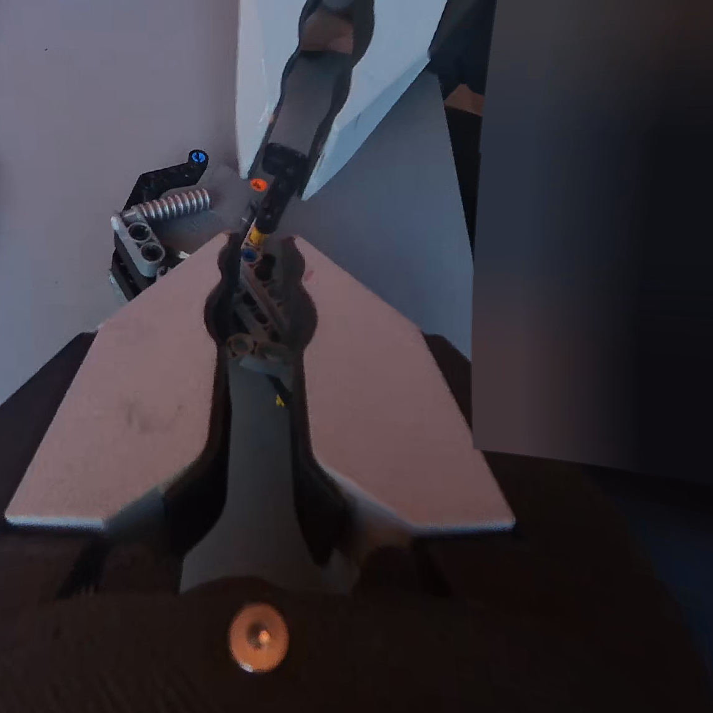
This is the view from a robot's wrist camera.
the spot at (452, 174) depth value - 284 mm
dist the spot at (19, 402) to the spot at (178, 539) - 33 mm
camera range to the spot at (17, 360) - 143 mm
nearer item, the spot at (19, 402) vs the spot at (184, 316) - The spot at (19, 402)
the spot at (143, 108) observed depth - 192 mm
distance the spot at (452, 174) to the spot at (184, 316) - 228 mm
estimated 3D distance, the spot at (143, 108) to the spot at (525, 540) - 210 mm
